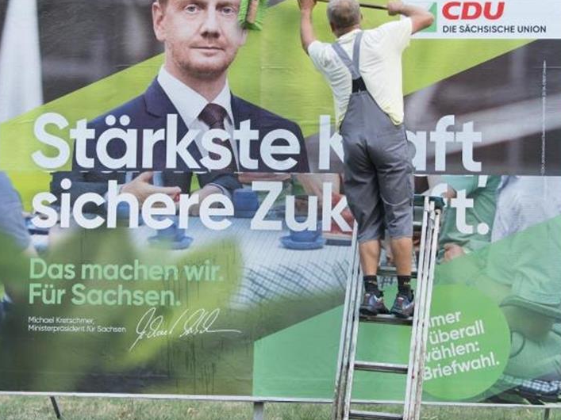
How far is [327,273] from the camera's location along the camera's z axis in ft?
26.6

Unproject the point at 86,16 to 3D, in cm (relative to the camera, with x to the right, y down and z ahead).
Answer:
(-136, -136, 815)

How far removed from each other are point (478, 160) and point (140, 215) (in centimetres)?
237

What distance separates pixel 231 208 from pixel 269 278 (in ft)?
1.84

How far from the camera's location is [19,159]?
8.15 m

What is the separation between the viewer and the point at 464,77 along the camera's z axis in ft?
26.6

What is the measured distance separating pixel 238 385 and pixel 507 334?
1898 millimetres

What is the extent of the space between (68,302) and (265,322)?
1395mm

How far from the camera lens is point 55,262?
8172 mm

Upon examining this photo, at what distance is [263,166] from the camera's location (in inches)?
320

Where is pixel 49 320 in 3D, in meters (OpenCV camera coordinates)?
(-1.63, 0.78, 8.17)

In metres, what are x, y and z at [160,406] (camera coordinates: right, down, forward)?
(-1.06, 1.74, 10.25)

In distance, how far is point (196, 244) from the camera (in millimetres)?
8144

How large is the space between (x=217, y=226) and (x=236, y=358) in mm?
938

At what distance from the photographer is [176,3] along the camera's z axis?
8.16 metres

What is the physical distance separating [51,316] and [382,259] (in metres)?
2.36

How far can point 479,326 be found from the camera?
813 cm

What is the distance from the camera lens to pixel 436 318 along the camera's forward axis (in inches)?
320
